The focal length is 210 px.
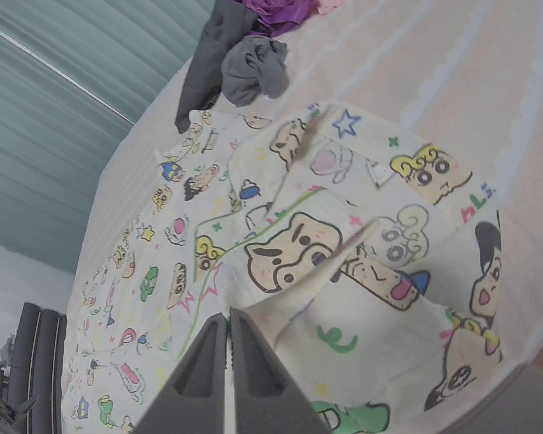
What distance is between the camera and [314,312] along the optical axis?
0.364ft

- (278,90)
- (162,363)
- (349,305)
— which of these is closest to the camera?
(349,305)

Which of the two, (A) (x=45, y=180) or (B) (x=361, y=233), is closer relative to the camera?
(B) (x=361, y=233)

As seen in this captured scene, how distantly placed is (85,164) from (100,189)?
698 millimetres

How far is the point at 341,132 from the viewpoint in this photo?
6.49 inches

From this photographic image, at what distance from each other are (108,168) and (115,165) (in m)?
0.189

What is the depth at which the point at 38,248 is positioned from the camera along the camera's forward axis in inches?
48.87

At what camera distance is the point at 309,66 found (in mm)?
243

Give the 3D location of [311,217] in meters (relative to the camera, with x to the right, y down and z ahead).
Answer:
(0.023, 0.001, 0.124)

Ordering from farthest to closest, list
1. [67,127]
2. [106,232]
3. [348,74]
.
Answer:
1. [67,127]
2. [106,232]
3. [348,74]

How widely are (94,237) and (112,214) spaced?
5.63 inches

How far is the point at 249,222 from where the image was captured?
18.2 cm

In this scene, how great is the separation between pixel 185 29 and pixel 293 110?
4.943 feet

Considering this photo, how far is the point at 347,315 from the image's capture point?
0.107m

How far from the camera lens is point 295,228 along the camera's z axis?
0.124m

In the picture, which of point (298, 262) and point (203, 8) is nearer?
point (298, 262)

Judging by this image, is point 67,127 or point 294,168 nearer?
point 294,168

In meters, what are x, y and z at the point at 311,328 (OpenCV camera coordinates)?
(0.023, 0.060, 0.111)

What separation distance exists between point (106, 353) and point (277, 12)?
644mm

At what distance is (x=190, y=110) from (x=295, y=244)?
15.35 inches

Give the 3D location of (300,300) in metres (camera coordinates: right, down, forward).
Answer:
(0.016, 0.044, 0.113)

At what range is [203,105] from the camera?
0.382m

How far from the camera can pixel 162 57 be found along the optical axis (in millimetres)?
1072
